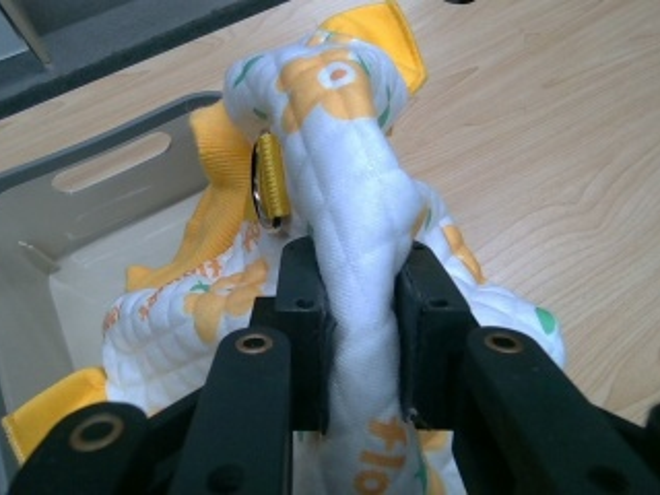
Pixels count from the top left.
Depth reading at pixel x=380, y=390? about 8.0 centimetres
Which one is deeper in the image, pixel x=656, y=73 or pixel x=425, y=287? pixel x=656, y=73
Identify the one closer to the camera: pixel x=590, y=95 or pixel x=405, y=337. pixel x=405, y=337
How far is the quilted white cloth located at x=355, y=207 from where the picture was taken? about 8.4 centimetres
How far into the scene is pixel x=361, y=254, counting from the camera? about 8.2 centimetres
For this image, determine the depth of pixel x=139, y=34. about 133.2 centimetres
